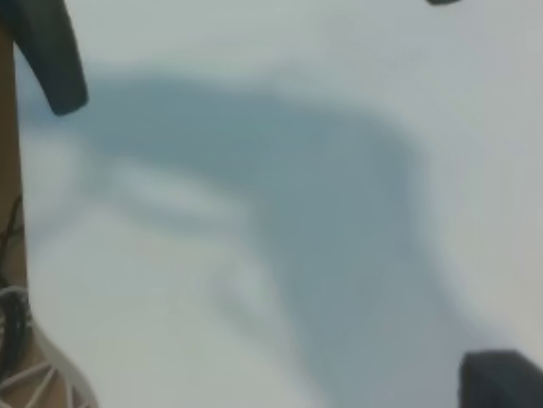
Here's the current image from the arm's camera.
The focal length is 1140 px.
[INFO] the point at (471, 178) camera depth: 571 mm
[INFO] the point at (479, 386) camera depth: 118 mm
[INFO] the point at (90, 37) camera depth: 640 mm
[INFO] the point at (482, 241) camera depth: 539 mm
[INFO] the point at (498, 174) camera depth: 573 mm
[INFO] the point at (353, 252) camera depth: 528 mm
